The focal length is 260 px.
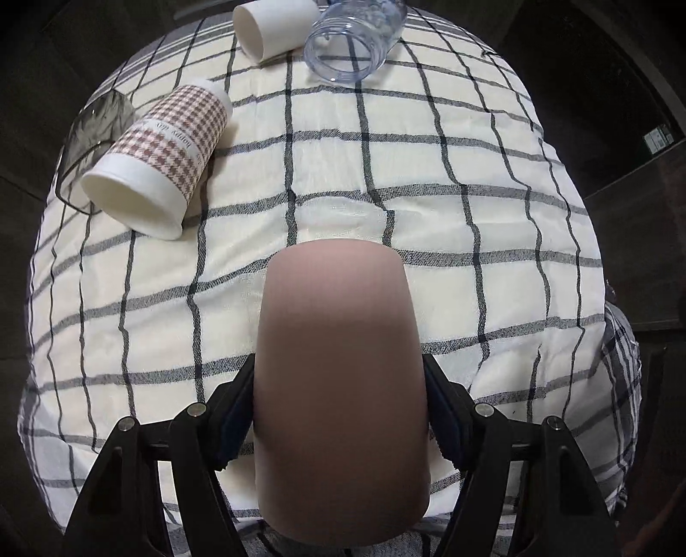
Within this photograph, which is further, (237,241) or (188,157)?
(237,241)

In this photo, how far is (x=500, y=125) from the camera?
16.9 cm

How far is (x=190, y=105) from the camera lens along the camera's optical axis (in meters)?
0.10

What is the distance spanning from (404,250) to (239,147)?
5.14 inches

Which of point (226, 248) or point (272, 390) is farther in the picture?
point (226, 248)

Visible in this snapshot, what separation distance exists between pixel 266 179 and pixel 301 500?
0.17 metres

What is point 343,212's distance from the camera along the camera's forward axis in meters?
0.15

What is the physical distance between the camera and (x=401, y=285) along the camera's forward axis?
9.9 cm

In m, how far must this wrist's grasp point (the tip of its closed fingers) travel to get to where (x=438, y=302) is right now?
0.07

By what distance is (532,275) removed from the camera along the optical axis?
0.15 m

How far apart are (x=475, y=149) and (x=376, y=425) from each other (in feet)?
0.65

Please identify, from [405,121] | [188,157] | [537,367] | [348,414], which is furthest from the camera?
[405,121]

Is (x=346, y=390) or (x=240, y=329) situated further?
(x=240, y=329)

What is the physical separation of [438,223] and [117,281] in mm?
219

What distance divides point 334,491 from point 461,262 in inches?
5.42

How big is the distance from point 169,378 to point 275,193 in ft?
0.43

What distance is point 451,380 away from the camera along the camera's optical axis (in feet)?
0.45

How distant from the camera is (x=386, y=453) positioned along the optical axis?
0.228ft

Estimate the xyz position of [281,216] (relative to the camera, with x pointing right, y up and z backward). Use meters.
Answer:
(-0.034, 0.043, -0.146)

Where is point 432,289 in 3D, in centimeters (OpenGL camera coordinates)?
(5.3, 0.1, -14.5)

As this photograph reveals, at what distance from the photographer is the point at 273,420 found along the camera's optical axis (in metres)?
0.08

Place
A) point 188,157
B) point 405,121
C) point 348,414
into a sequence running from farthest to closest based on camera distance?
point 405,121, point 188,157, point 348,414

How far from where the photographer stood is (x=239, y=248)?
5.60 inches

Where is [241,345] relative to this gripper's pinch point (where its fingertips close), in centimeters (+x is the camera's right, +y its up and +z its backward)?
(-5.4, 0.5, -0.4)

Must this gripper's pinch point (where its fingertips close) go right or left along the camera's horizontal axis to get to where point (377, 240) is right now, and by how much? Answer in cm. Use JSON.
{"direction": "right", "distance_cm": 2.1}

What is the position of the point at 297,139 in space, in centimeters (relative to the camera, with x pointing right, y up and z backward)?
(-2.9, 10.2, -15.6)

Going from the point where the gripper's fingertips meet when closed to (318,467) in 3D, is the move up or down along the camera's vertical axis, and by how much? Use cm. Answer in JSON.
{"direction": "down", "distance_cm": 1.9}
